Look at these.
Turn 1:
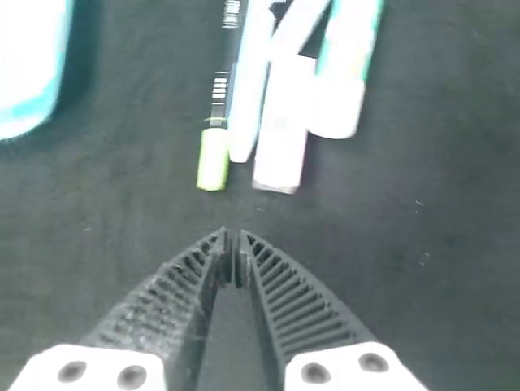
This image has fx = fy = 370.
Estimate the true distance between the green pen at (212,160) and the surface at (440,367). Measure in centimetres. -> 12.5 cm
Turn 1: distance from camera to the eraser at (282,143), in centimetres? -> 15.9 cm
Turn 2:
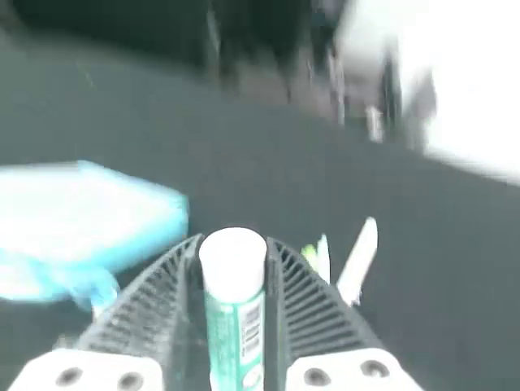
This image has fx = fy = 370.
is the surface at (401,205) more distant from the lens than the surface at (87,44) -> no
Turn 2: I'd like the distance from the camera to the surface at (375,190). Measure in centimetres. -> 45.0 cm
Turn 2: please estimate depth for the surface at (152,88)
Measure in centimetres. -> 50.3 cm
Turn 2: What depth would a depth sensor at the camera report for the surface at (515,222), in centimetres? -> 45.0 cm
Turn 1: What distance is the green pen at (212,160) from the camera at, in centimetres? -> 16.2 cm
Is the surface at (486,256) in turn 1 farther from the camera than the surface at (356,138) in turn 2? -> no
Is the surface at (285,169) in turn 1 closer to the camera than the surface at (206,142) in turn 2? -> yes
